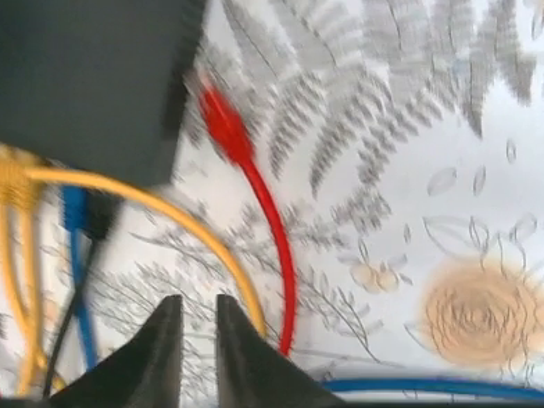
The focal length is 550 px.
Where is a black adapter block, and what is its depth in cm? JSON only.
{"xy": [46, 39], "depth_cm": 23.8}
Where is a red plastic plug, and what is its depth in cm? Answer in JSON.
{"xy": [225, 125], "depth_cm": 23.6}
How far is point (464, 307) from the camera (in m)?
0.219
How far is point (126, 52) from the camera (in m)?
0.224
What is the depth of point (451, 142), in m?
0.209
